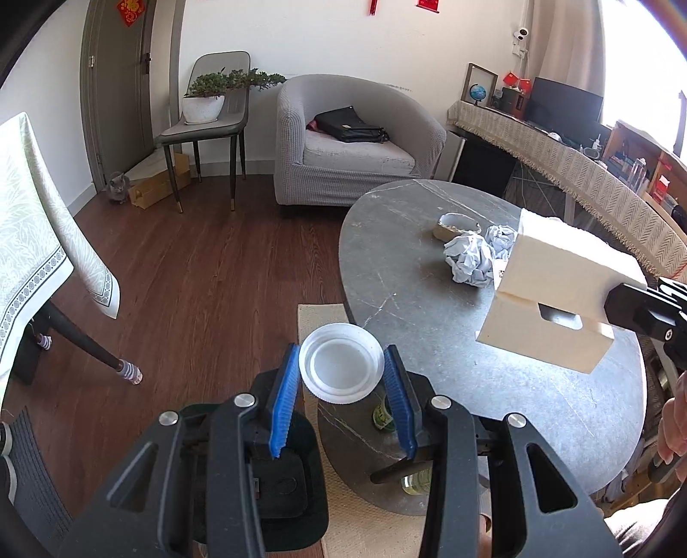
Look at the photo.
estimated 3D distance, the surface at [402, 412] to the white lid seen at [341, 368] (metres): 0.05
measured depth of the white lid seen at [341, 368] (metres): 0.12
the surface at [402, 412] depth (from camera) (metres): 0.08
